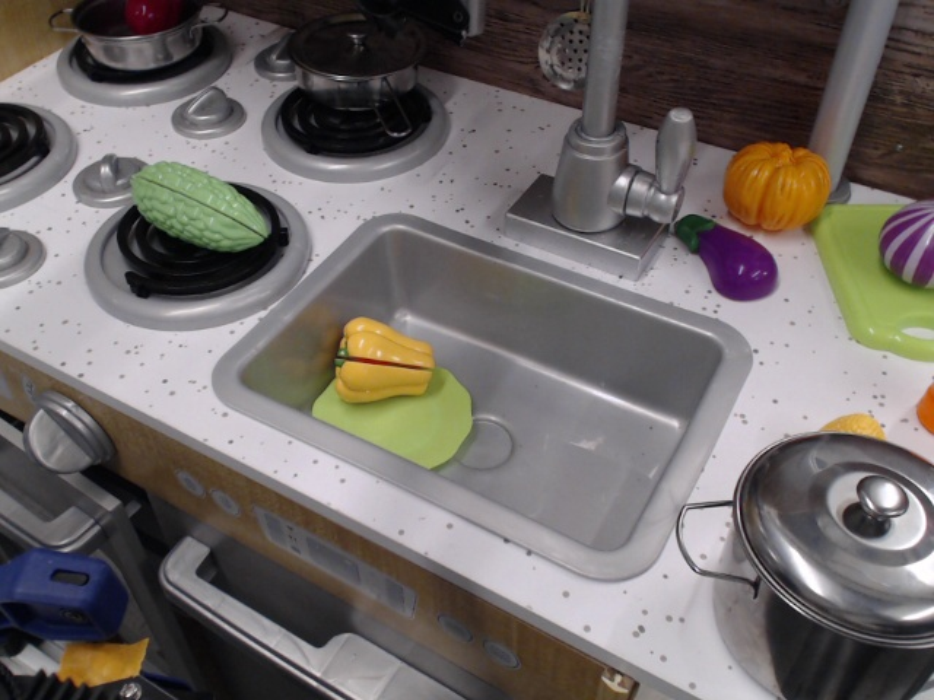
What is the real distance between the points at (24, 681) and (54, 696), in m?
0.011
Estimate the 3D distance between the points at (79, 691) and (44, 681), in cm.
1.2
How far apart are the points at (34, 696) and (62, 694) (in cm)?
0.8
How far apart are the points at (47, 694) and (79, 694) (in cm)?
0.9
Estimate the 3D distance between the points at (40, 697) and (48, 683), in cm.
0.5
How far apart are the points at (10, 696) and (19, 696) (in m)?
0.003
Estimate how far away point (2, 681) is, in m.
0.263
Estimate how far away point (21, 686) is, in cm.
26.3
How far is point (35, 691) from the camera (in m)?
0.261
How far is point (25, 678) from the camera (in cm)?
26.4
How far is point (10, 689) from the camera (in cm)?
26.2
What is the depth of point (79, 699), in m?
0.260
